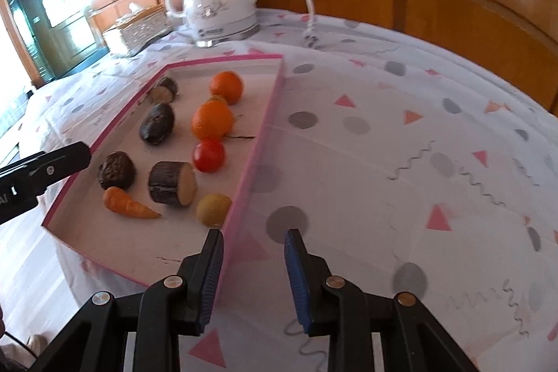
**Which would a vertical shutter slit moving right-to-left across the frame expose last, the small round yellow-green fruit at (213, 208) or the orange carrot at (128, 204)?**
the orange carrot

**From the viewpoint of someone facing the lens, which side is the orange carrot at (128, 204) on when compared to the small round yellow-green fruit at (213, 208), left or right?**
right

